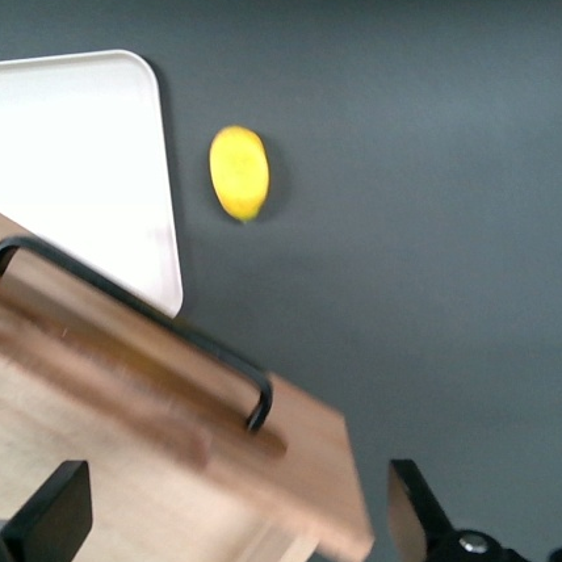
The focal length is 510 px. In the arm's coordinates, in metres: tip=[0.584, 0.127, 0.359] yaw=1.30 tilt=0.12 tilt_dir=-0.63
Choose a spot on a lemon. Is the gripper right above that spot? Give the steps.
Lemon: at (238, 154)
Where the gripper would land: (251, 381)
Error right in the picture ≈ -0.029 m
Error up in the picture ≈ 0.104 m
Picture right, in the arm's axes = (cos(yaw), sin(yaw)) = (cos(1.30), sin(1.30)) = (0.267, 0.964)
Picture up, in the arm's axes = (-sin(yaw), cos(yaw)) = (-0.964, 0.267)
Move = error right · picture right + error up · picture up = -0.029 · (0.267, 0.964) + 0.104 · (-0.964, 0.267) = (-0.108, 0.000) m
Goal = tip + move = (0.584, 0.127) + (-0.108, 0.000) = (0.476, 0.127) m
Distance to move = √((-0.108)² + 0.000²) = 0.108 m
Lined up (within 0.02 m)? 0.108 ≥ 0.02, so no
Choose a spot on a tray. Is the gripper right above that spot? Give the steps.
Tray: at (51, 141)
Where the gripper would land: (251, 381)
Error right in the picture ≈ -0.217 m
Error up in the picture ≈ 0.123 m
Picture right, in the arm's axes = (cos(yaw), sin(yaw)) = (cos(1.30), sin(1.30)) = (0.267, 0.964)
Picture up, in the arm's axes = (-sin(yaw), cos(yaw)) = (-0.964, 0.267)
Move = error right · picture right + error up · picture up = -0.217 · (0.267, 0.964) + 0.123 · (-0.964, 0.267) = (-0.177, -0.176) m
Goal = tip + move = (0.584, 0.127) + (-0.177, -0.176) = (0.407, -0.049) m
Distance to move = √((-0.177)² + (-0.176)²) = 0.250 m
Lined up (within 0.02 m)? 0.250 ≥ 0.02, so no
